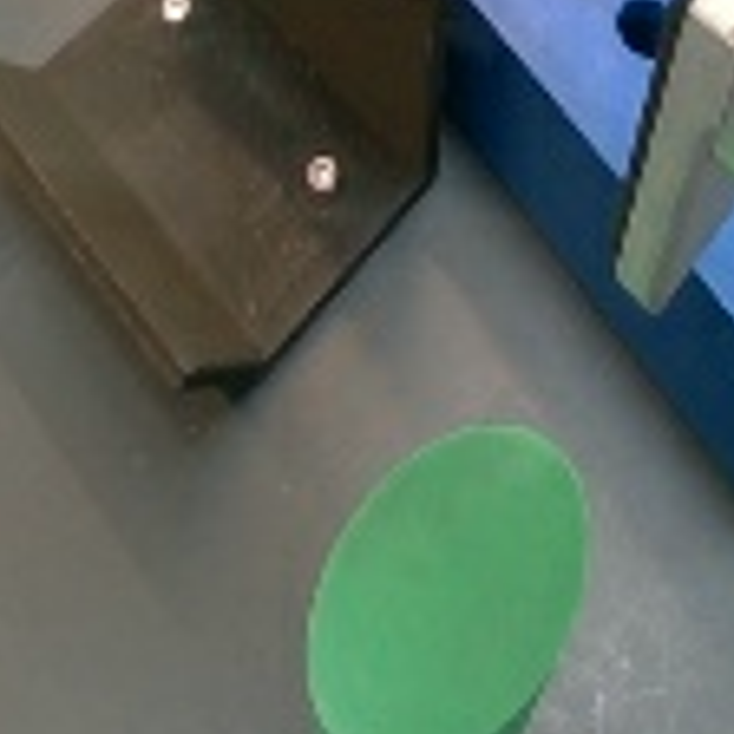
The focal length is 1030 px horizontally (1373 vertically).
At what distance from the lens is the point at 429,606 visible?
0.456 ft

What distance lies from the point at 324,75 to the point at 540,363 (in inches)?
4.09

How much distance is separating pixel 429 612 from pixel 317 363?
0.599ft

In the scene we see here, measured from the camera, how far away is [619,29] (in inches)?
12.12

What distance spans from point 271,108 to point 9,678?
0.505ft

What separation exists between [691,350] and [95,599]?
175mm

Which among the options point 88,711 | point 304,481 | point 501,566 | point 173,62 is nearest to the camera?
point 501,566

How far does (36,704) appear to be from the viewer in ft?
0.932

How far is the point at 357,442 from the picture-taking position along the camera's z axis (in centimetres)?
31.0

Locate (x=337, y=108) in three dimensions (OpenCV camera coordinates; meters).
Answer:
(-0.010, -0.066, 0.341)

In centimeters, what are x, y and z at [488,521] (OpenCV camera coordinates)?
(1.7, 1.5, 14.3)

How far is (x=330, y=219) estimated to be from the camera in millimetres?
328

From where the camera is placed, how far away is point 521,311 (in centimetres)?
32.5

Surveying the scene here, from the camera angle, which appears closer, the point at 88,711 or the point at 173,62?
the point at 88,711

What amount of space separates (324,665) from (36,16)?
28.4 centimetres

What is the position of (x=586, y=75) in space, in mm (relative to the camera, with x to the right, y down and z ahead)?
(64, -64, 294)

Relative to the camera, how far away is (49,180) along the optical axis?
0.299 meters

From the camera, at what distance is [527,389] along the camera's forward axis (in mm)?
316

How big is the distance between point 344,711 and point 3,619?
186mm

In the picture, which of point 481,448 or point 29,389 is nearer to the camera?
point 481,448

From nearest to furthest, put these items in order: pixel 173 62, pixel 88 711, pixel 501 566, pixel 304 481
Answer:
1. pixel 501 566
2. pixel 88 711
3. pixel 304 481
4. pixel 173 62

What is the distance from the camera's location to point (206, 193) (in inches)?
13.02
